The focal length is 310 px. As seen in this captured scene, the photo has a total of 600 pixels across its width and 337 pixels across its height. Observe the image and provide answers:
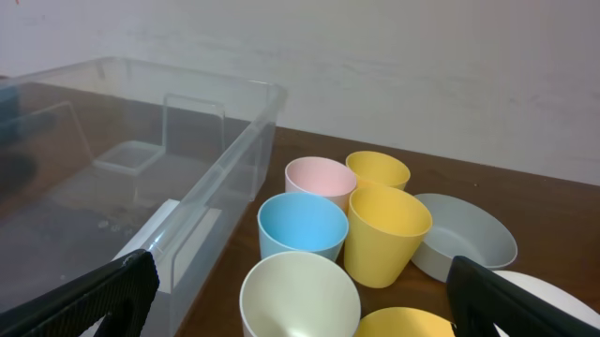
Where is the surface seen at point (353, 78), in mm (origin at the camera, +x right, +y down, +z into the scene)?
(103, -163, 554)

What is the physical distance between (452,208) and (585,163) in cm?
37.9

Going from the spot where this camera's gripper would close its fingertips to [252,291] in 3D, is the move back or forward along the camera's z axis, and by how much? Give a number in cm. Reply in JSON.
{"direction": "forward", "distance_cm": 11.2}

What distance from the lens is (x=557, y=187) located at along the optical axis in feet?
1.778

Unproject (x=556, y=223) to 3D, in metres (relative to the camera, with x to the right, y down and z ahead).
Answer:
(0.383, 0.083, 0.445)

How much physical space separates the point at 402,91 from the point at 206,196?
1.518 feet

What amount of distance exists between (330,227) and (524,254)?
27.9cm

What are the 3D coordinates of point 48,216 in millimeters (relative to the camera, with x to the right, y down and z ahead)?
(-272, 54, 329)

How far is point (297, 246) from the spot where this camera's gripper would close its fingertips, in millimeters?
216

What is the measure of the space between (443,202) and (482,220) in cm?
4.7

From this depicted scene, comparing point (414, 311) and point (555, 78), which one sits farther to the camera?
point (555, 78)

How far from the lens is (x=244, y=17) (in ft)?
1.752

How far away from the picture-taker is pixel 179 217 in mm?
165

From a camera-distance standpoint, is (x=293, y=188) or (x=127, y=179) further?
(x=127, y=179)

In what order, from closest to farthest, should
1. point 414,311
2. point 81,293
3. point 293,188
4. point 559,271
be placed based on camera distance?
point 81,293 < point 414,311 < point 293,188 < point 559,271

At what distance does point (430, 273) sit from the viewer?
322 mm

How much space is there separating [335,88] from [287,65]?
0.324 feet

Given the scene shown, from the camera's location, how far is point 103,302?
7.2cm

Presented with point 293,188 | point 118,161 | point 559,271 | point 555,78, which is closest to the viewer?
point 293,188

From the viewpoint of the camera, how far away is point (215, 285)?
0.938 feet

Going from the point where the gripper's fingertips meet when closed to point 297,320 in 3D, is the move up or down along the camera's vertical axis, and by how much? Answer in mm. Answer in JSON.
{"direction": "down", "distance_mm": 89}

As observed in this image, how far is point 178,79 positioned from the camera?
419 millimetres

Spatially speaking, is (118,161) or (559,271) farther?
(118,161)

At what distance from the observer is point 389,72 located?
0.538 metres

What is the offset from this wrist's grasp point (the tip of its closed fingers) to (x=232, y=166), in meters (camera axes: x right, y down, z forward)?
(-0.048, -0.036, 0.130)

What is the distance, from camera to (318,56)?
0.546m

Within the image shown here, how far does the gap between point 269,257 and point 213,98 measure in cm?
27.8
